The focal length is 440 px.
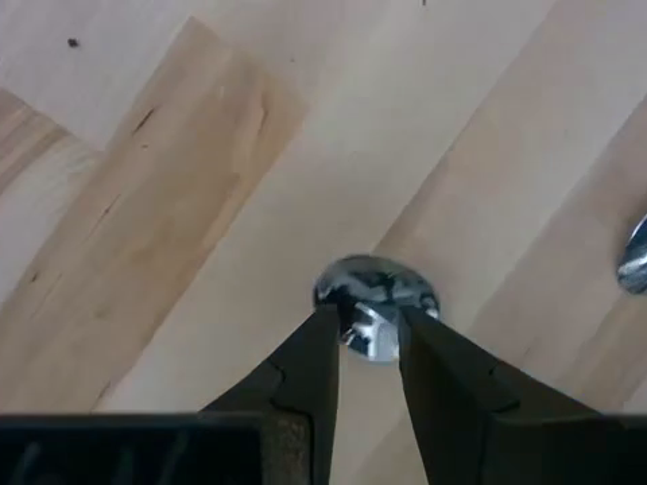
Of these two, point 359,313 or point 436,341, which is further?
point 359,313

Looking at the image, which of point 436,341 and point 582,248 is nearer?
point 436,341

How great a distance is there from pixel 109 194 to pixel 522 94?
136 mm

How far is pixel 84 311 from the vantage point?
0.459 ft

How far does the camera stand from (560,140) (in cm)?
14.8

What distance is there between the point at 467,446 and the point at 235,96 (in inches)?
4.43

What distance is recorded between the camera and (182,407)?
15.1 cm

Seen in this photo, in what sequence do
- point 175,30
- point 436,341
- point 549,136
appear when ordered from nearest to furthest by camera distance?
point 436,341 < point 175,30 < point 549,136

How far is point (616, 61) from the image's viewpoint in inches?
5.72

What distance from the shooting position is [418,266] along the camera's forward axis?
0.151 meters

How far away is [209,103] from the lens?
0.434ft

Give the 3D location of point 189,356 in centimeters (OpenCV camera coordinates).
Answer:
(-4.5, 3.8, 14.7)

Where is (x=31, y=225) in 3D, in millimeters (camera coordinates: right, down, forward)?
(-89, -5, 133)

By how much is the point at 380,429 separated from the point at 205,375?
0.222 feet

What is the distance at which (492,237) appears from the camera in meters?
0.152

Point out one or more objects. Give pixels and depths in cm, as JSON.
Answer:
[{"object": "spoon", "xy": [367, 299], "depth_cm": 13.9}]

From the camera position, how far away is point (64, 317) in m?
0.139

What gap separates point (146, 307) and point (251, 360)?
0.039 meters
